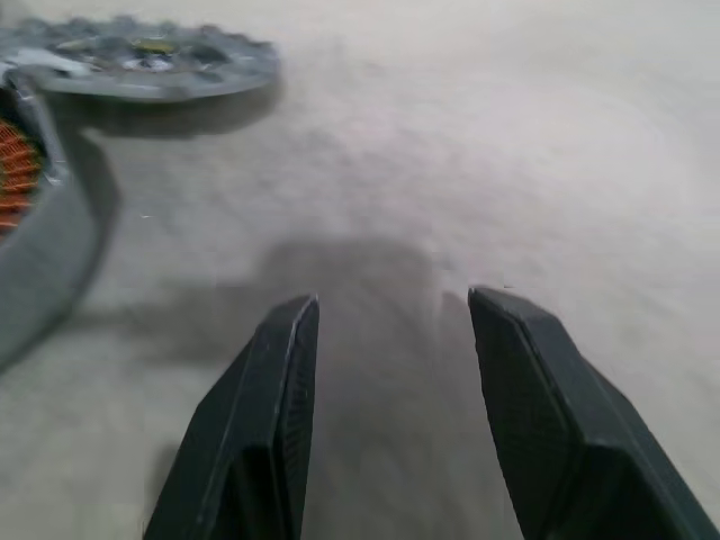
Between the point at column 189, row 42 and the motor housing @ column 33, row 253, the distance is twelve centimetres.
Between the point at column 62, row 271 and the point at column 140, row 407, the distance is four centimetres.
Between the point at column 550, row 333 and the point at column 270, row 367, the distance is four centimetres.
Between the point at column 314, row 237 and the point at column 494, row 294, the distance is six centimetres.
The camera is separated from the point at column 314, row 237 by thirteen centimetres.
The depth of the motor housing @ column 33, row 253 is nine centimetres.
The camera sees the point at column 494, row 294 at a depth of nine centimetres.
